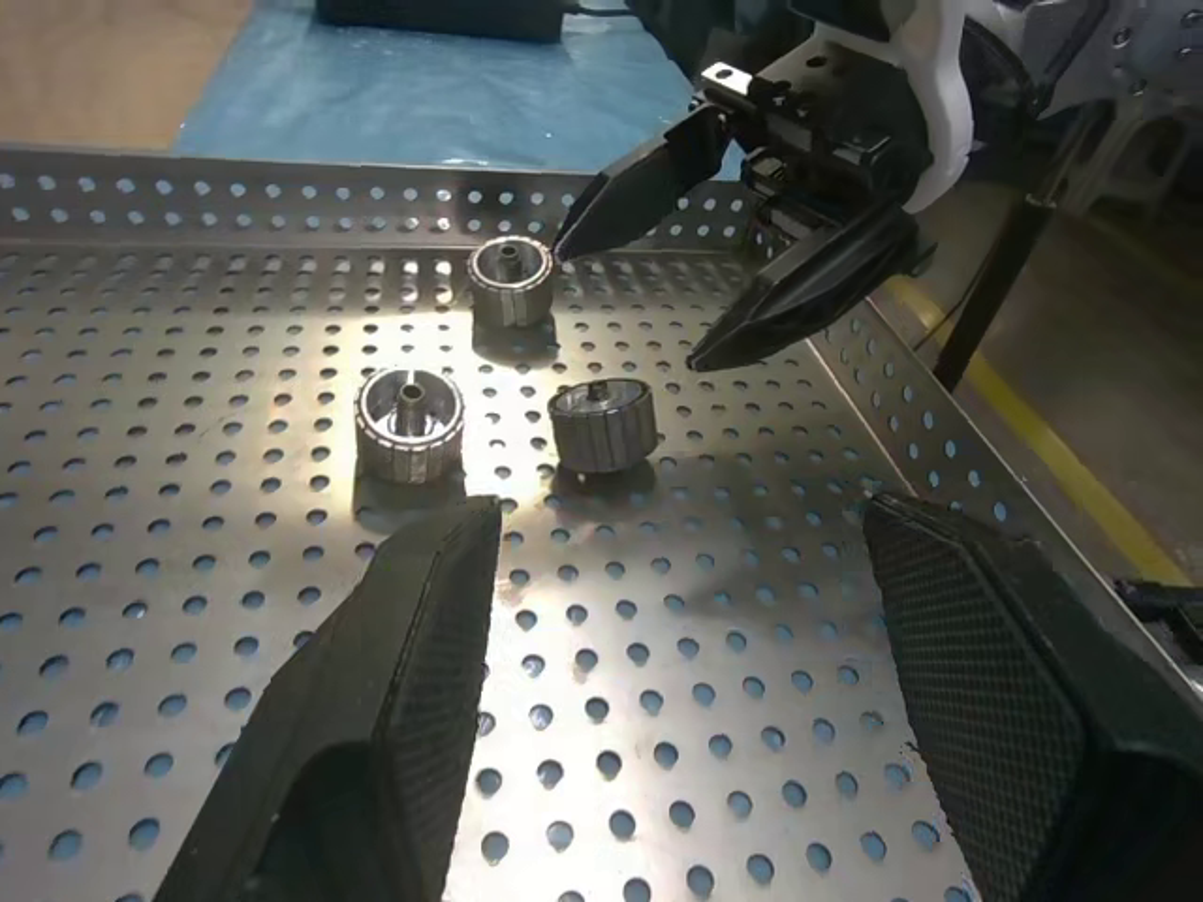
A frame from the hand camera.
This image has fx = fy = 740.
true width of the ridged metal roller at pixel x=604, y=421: 3.4 cm
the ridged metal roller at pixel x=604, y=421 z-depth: 23.9 cm
